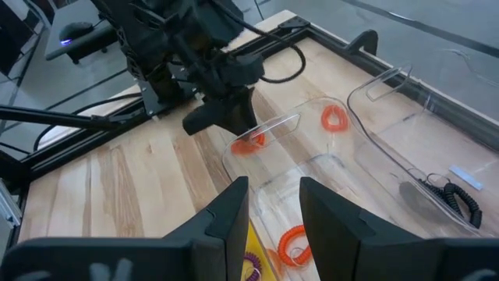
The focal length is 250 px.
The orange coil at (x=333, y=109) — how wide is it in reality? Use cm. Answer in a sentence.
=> The orange coil at (x=333, y=109) has a width of 4.3 cm.
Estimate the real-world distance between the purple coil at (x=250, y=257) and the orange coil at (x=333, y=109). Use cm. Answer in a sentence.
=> The straight-line distance between the purple coil at (x=250, y=257) and the orange coil at (x=333, y=109) is 28.3 cm.
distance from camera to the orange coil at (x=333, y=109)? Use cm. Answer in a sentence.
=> The camera is separated from the orange coil at (x=333, y=109) by 45.1 cm.
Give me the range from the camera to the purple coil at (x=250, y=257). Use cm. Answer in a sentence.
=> The purple coil at (x=250, y=257) sits 32.3 cm from the camera.
